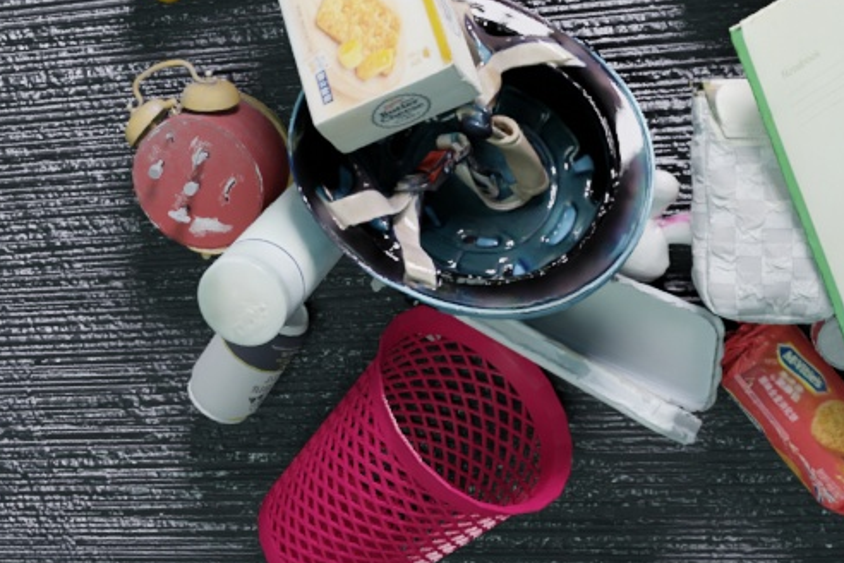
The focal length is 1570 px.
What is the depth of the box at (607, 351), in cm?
120.0
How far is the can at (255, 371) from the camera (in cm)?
131.7
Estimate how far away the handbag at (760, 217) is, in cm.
111.5
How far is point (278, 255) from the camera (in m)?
1.13
